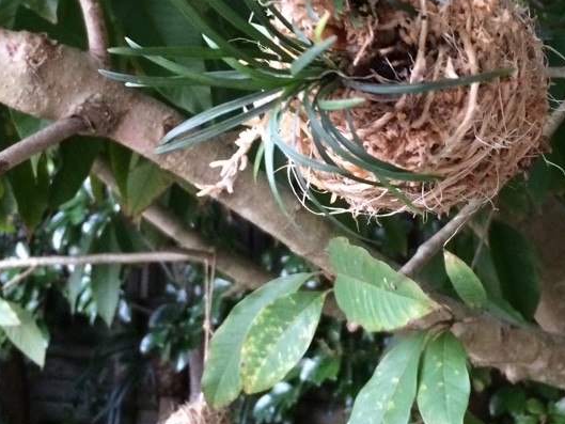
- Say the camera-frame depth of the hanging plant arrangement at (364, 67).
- 26.2 inches
